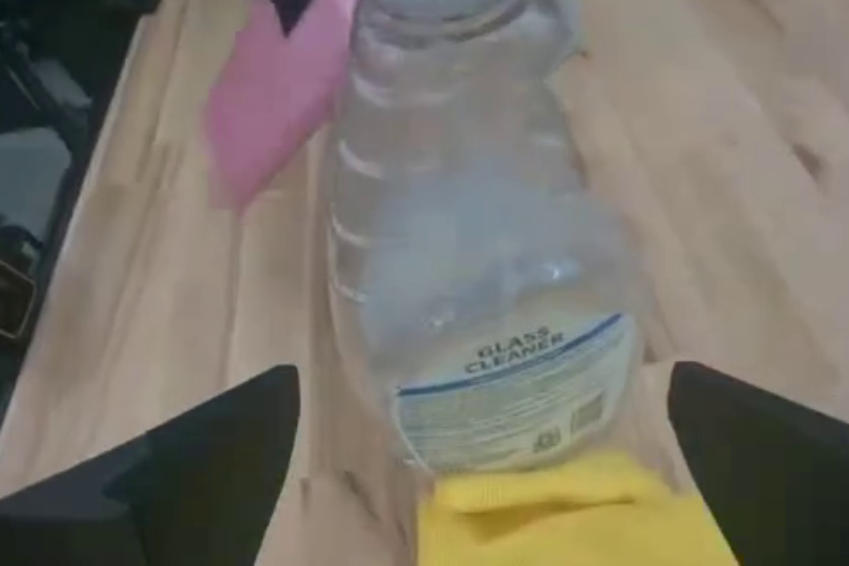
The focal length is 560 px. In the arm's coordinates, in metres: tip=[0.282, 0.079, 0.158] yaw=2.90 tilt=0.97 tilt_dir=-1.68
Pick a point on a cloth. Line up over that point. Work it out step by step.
Cloth: at (568, 535)
Going straight down, the gripper lands at: (526, 531)
Error right in the image ≈ 0.016 m
Error up in the image ≈ -0.001 m
Image right, in the arm's axes = (cos(yaw), sin(yaw)) = (cos(2.90), sin(2.90)) = (-0.971, 0.239)
Image up, in the arm's axes = (-sin(yaw), cos(yaw)) = (-0.239, -0.971)
Move = error right × image right + error up × image up = 0.016 × (-0.971, 0.239) + (-0.001) × (-0.239, -0.971) = (-0.015, 0.005) m
Goal = tip + move = (0.282, 0.079) + (-0.015, 0.005) = (0.267, 0.084) m
Distance to move = √((-0.015)² + 0.005²) = 0.016 m
Lined up already (within 0.02 m)? 0.016 < 0.02, so yes
